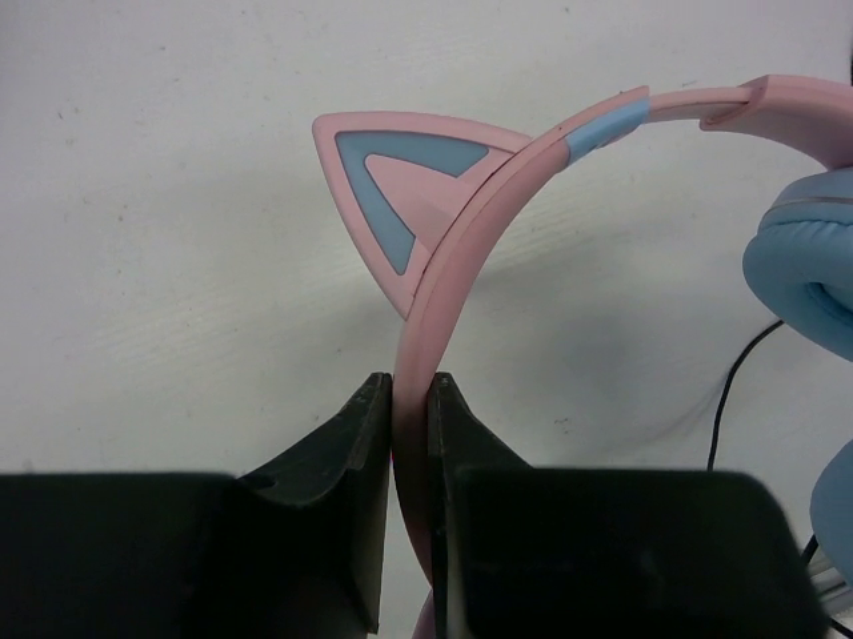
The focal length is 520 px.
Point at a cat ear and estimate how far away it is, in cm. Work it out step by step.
Position in the image: (404, 172)
Opposite edges: (315, 121), (455, 219)
Size in pixels = √((455 − 315)² + (219 − 121)²) = 171 px
Real size ≈ 4.0 cm
Distance from the camera = focal length × real size ÷ size in pixels = 520 × 4.0 ÷ 171 = 12.2 cm
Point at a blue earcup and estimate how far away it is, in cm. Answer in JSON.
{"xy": [797, 260], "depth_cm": 14.3}
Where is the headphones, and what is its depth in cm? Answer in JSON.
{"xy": [428, 189], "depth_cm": 11.8}
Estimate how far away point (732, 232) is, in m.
0.29
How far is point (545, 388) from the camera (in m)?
0.27
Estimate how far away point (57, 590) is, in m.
0.03
